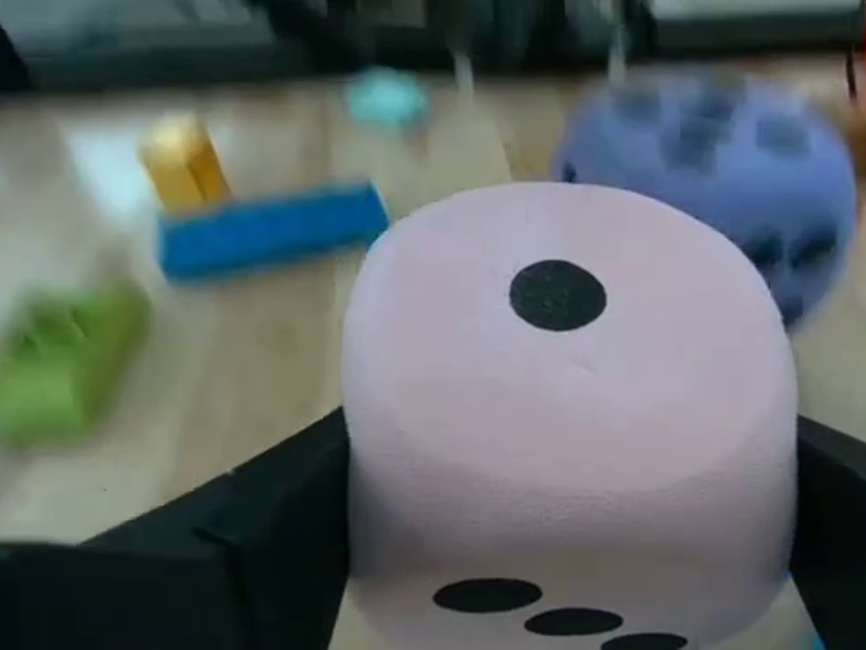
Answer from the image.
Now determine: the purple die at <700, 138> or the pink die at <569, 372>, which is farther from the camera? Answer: The farther one is the purple die.
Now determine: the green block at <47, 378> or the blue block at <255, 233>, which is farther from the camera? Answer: The farther one is the blue block.
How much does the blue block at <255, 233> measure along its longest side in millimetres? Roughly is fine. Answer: 96 millimeters, roughly.
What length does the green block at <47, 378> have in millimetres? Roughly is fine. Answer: It measures roughly 56 millimeters.
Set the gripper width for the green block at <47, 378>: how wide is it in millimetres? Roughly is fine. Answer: About 39 millimeters.
